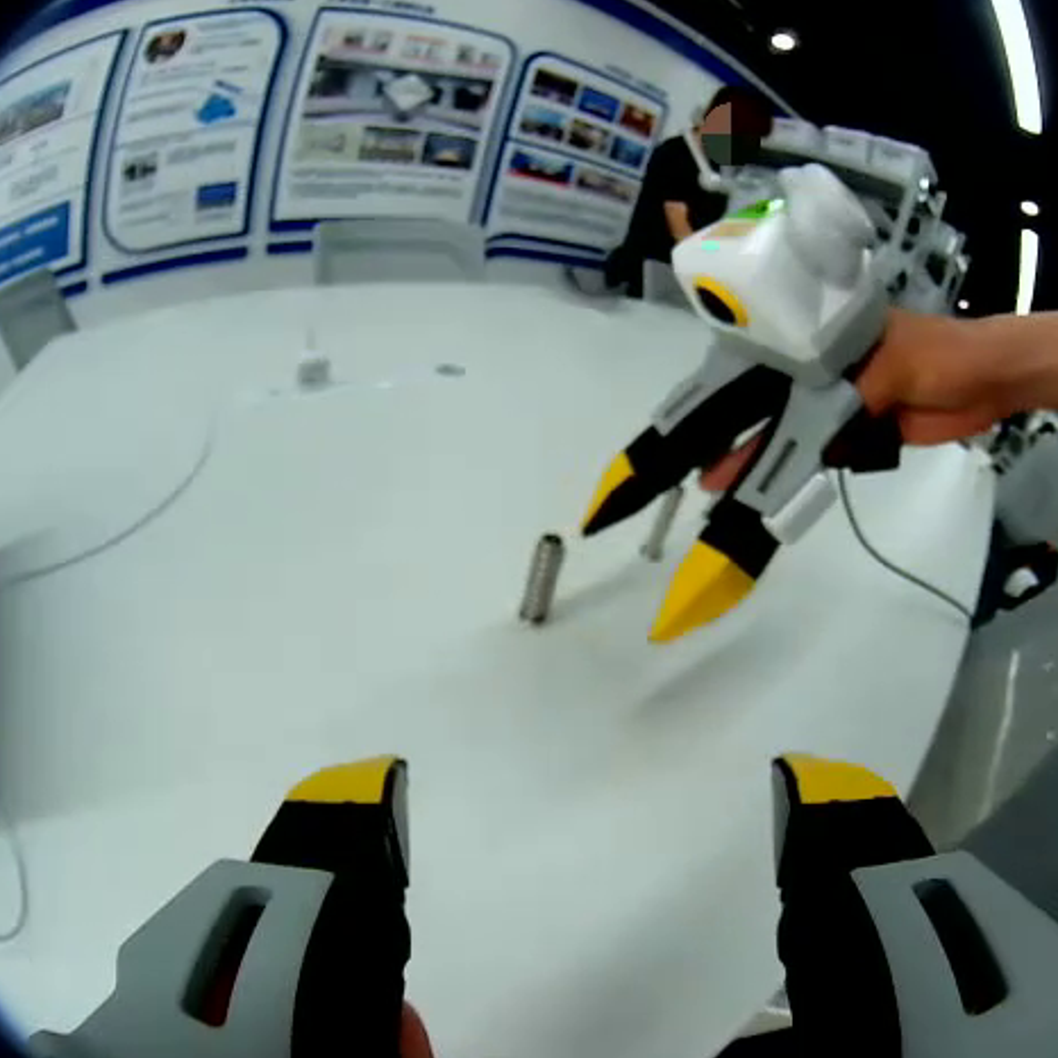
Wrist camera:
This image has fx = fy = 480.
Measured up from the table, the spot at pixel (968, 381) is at 20.5 cm.
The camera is 20.2 cm above the table.
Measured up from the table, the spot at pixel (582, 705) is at 0.0 cm.
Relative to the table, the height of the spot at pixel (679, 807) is 0.0 cm.
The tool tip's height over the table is 9.0 cm.
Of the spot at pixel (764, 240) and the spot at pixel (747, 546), the spot at pixel (764, 240) is higher.
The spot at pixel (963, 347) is 21.8 cm above the table.
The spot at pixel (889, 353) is 19.6 cm above the table.
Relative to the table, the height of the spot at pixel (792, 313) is 19.4 cm.
